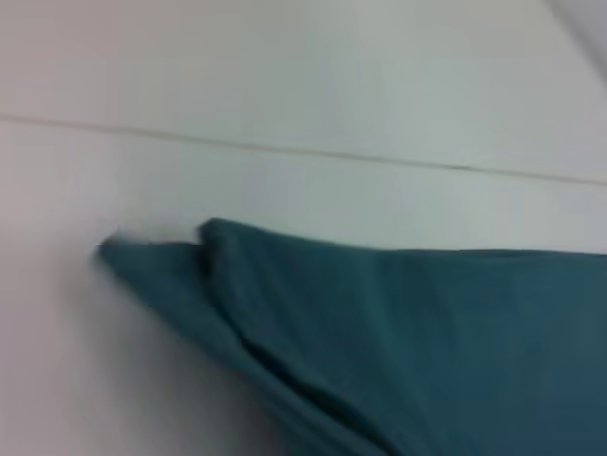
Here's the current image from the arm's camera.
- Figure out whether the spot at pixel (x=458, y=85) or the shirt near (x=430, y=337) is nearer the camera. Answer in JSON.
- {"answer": "shirt near (x=430, y=337)"}
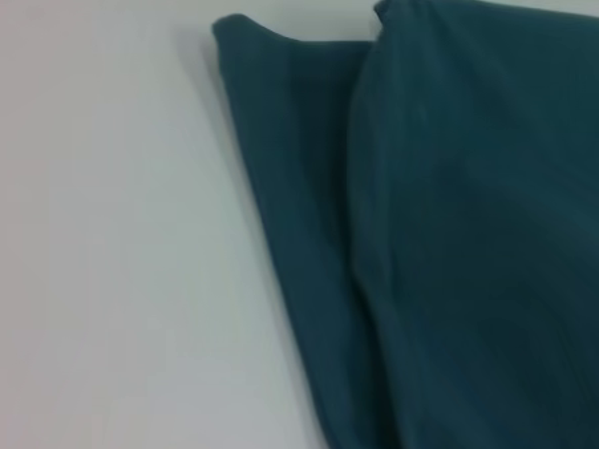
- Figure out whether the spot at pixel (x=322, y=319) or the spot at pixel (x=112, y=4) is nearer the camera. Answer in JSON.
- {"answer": "spot at pixel (x=322, y=319)"}
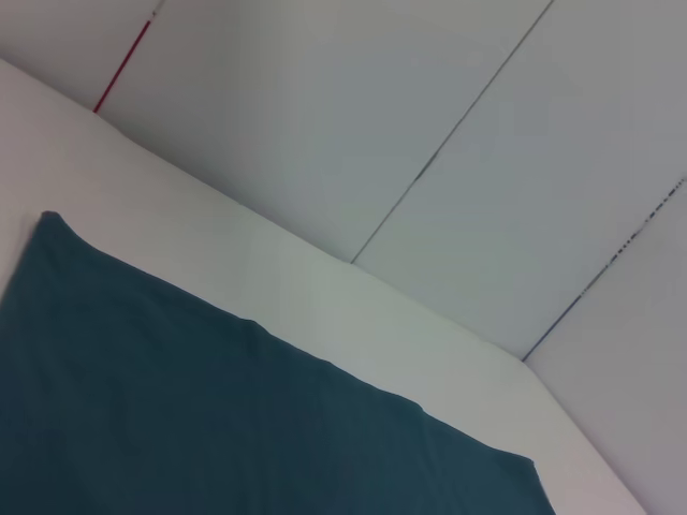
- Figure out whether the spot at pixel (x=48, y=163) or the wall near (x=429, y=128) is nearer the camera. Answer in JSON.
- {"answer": "spot at pixel (x=48, y=163)"}
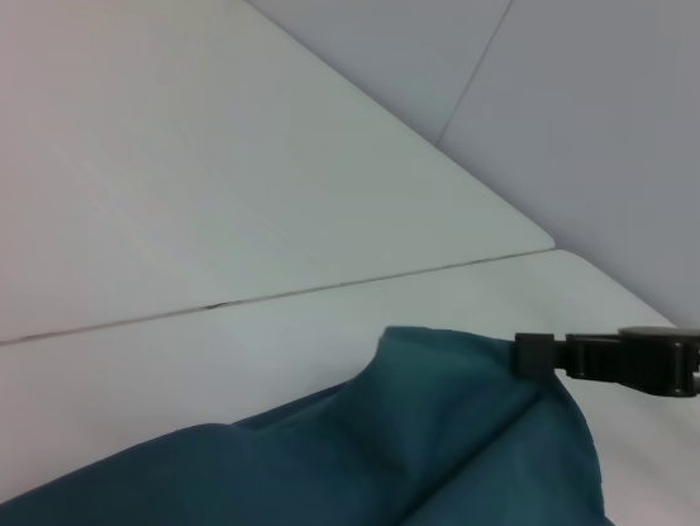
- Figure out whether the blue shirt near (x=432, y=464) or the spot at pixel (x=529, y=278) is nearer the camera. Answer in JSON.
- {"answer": "blue shirt near (x=432, y=464)"}
